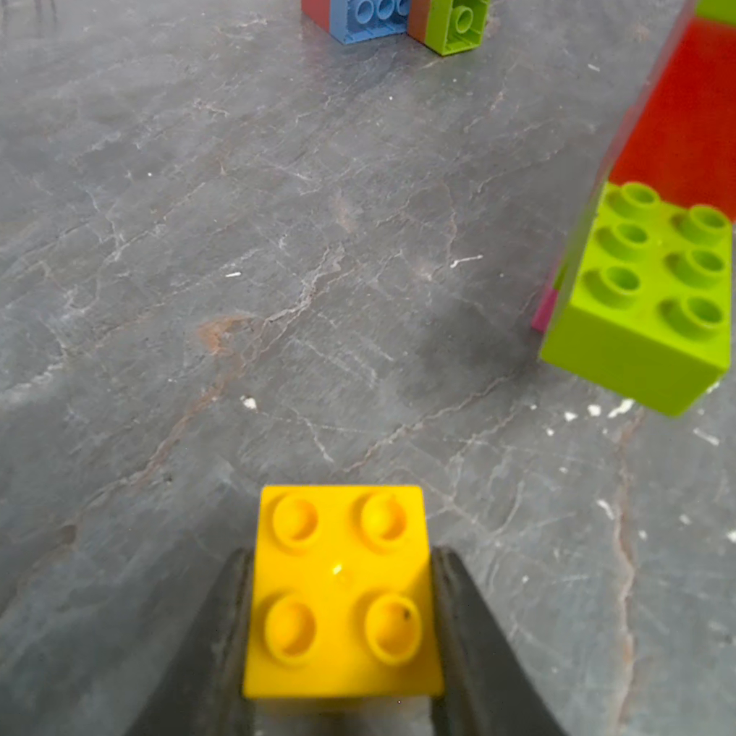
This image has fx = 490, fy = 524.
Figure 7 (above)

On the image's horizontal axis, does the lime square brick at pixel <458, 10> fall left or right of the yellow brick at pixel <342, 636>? Right.
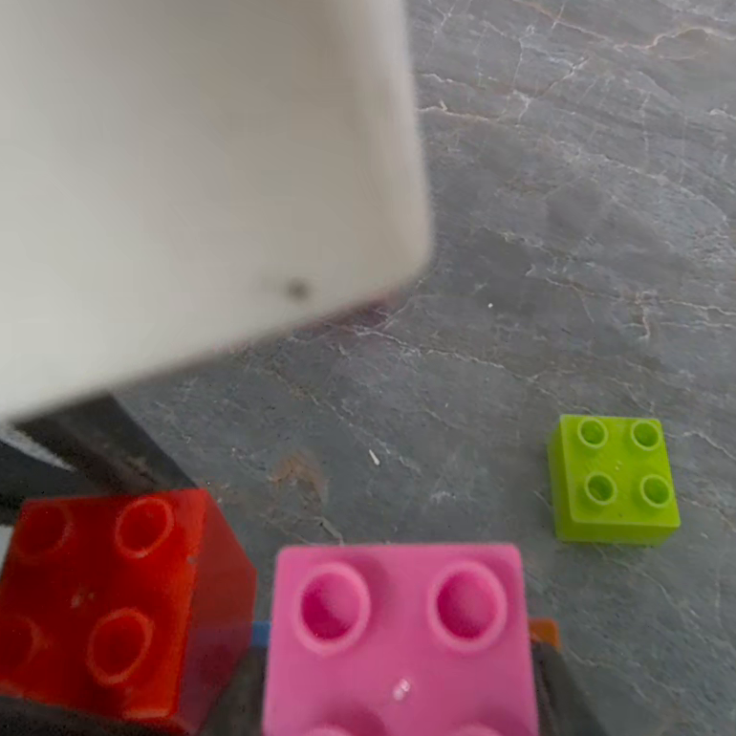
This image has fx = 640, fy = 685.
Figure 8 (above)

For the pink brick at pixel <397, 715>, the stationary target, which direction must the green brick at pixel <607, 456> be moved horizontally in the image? Left.
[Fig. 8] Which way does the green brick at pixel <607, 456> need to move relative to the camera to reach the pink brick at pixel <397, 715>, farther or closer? Closer.
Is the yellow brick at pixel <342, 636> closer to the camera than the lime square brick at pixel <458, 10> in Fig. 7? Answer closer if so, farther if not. Closer.
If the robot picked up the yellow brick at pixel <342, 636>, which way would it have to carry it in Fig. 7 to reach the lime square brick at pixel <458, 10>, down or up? Up.
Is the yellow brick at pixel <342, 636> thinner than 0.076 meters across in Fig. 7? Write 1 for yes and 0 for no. 1
